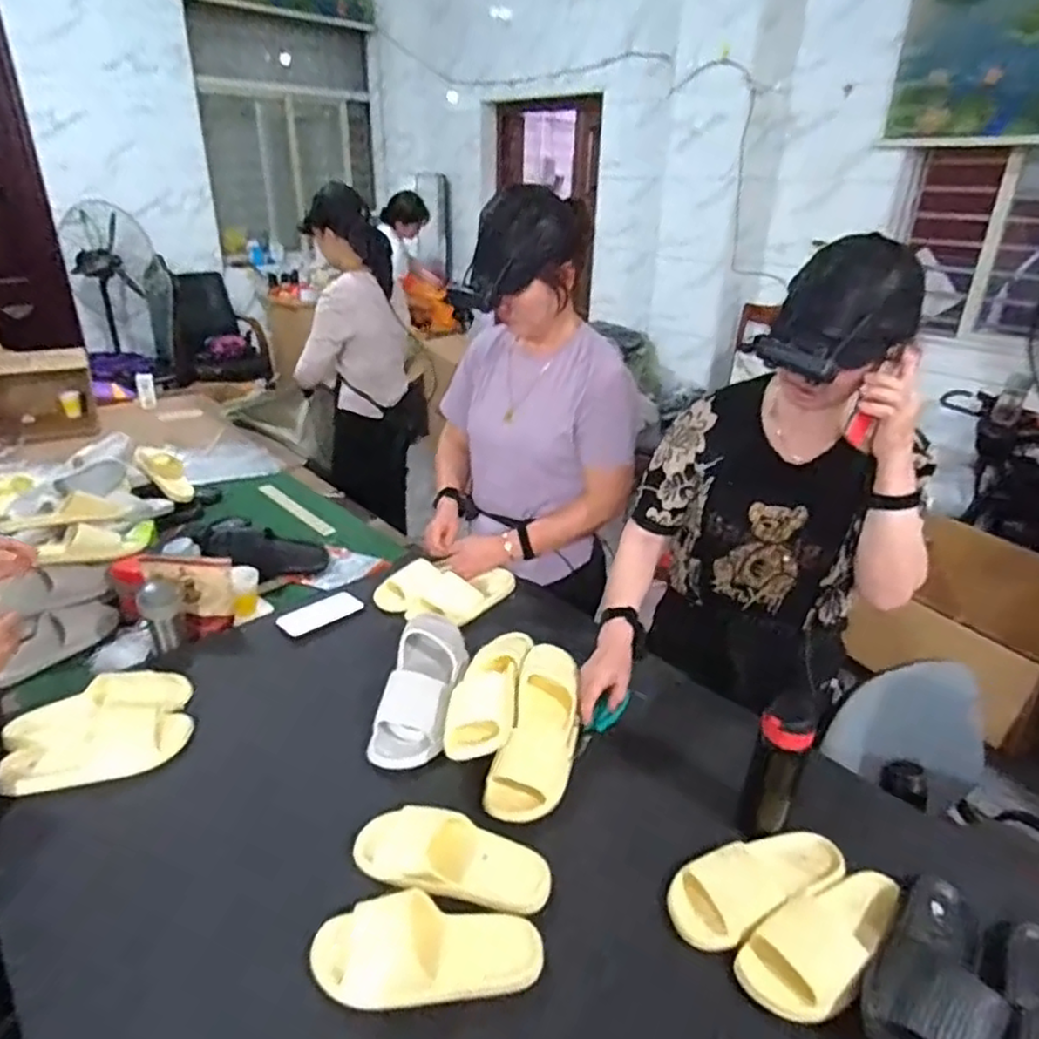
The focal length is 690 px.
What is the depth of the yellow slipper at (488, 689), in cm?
111.1
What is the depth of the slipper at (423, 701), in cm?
113.6
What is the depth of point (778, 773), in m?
0.84
